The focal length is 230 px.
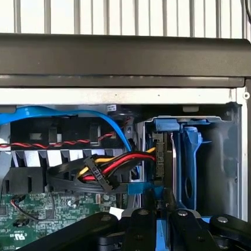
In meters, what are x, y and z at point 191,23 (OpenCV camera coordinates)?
(0.096, -0.148, 0.332)

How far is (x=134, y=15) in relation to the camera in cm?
33.1

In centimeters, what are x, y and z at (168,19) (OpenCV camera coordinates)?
(6.2, -15.3, 33.1)

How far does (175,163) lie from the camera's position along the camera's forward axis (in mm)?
174

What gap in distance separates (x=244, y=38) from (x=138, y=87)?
0.868 ft

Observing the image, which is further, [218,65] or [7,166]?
[7,166]

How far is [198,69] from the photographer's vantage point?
0.507 ft

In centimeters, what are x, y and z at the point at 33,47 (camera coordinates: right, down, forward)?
(-5.8, -5.0, 15.2)

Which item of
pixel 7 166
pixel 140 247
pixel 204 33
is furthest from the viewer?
pixel 204 33

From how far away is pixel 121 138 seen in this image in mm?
213

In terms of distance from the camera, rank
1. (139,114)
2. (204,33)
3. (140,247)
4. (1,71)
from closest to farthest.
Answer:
(140,247), (1,71), (139,114), (204,33)

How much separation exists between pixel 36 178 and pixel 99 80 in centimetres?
12.9

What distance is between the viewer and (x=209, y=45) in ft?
0.518

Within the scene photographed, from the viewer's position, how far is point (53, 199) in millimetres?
288

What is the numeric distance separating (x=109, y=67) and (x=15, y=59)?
0.059 meters

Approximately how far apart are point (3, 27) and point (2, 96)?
8.88 inches

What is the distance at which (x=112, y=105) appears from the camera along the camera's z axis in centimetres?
18.0

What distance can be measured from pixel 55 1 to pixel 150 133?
26.0 cm

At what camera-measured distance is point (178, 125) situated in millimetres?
163

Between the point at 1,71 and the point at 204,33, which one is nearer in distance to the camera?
the point at 1,71

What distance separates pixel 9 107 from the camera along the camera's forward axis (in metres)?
0.157

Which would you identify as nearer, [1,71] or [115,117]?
[1,71]

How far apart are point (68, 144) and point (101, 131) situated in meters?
0.031
